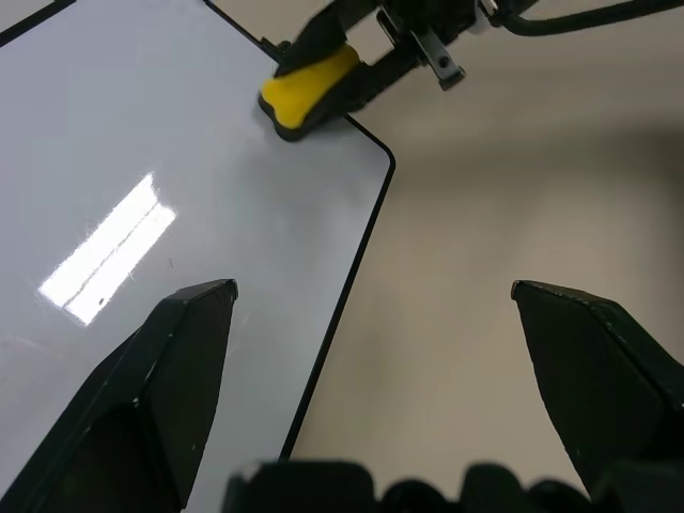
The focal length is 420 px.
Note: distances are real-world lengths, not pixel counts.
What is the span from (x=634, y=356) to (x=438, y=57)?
6.75 inches

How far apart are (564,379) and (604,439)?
1.3cm

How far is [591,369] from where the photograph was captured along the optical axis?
73 mm

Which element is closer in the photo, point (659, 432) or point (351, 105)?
point (659, 432)

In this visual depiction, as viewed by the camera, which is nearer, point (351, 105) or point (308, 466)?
point (308, 466)

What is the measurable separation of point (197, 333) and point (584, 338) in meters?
0.070

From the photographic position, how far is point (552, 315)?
0.287ft

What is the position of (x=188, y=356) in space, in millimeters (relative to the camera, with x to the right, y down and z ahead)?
(-26, 17, 72)

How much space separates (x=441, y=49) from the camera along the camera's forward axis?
196 mm

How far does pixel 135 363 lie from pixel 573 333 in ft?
0.251

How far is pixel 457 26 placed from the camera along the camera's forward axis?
0.197 m

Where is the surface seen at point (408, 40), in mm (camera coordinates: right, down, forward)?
(32, -106, 201)

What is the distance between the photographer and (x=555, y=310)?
0.086 m

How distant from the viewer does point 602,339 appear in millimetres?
70

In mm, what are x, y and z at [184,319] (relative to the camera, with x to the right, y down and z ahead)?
(-27, 10, 73)

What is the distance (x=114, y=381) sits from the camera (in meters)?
0.061

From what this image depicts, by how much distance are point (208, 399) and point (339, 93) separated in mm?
170

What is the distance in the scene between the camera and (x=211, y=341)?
0.084 metres

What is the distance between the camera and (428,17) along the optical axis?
193 millimetres

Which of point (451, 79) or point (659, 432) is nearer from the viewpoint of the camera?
point (659, 432)
